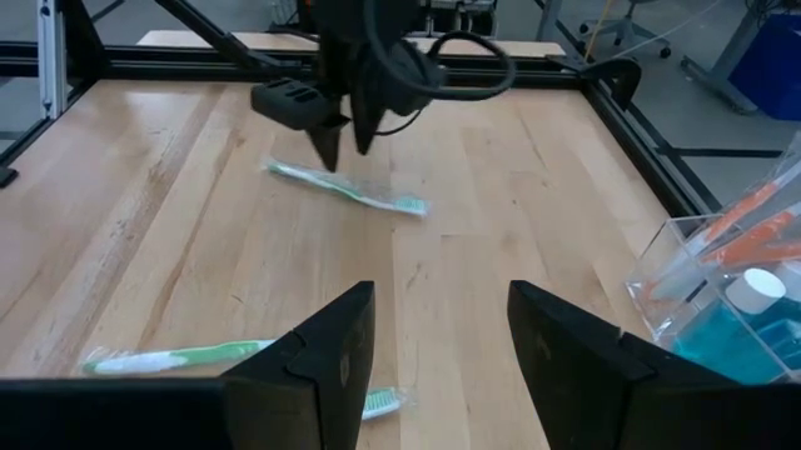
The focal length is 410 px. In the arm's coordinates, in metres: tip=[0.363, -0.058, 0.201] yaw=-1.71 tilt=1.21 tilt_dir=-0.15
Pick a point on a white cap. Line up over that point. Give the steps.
White cap: pixel (755, 291)
Going straight down, the gripper lands: below the picture
Gap right in the picture ~ 0.212 m
Gap up in the picture ~ 0.090 m
Picture right, in the arm's axes = (cos(yaw), sin(yaw)) = (cos(-1.71), sin(-1.71)) = (-0.139, -0.990)
Picture up, in the arm's axes = (-sin(yaw), cos(yaw)) = (0.990, -0.139)
Move = gap right * picture right + gap up * picture up = 0.212 * (-0.139, -0.990) + 0.090 * (0.990, -0.139) = (0.060, -0.222) m
New position = tip + move = (0.363, -0.058) + (0.060, -0.222) = (0.423, -0.280) m
Length of the move = sqrt(0.060**2 + (-0.222)**2) = 0.230 m
Already lined up (within 0.02 m)? 0.230 >= 0.02, so no
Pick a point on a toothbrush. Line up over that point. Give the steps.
Toothbrush: pixel (145, 363)
Going straight down, the gripper lands: below the picture
Gap right in the picture ~ -0.189 m
Gap up in the picture ~ 0.082 m
Picture right, in the arm's axes = (cos(yaw), sin(yaw)) = (cos(-1.71), sin(-1.71)) = (-0.139, -0.990)
Picture up, in the arm's axes = (-sin(yaw), cos(yaw)) = (0.990, -0.139)
Move = gap right * picture right + gap up * picture up = -0.189 * (-0.139, -0.990) + 0.082 * (0.990, -0.139) = (0.107, 0.176) m
New position = tip + move = (0.363, -0.058) + (0.107, 0.176) = (0.470, 0.118) m
Length of the move = sqrt(0.107**2 + 0.176**2) = 0.206 m
Already lined up (within 0.02 m)? 0.206 >= 0.02, so no
